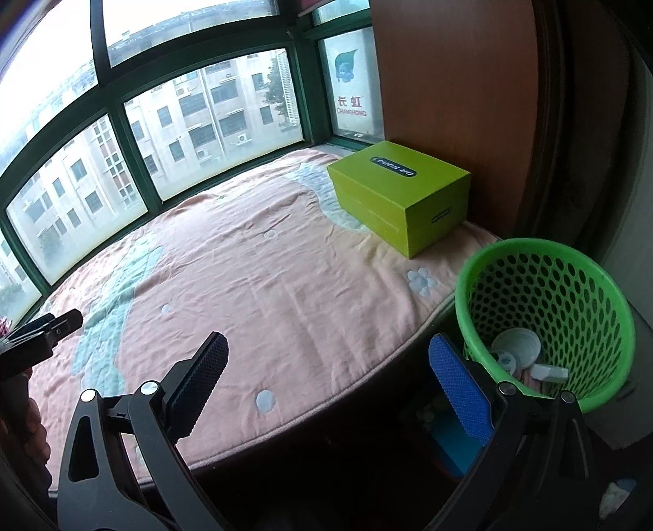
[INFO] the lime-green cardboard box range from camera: 30.3 centimetres
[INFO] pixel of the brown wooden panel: (457, 82)
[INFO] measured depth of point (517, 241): 29.2 centimetres
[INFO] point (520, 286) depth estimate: 31.9 centimetres
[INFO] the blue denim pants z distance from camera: Not found
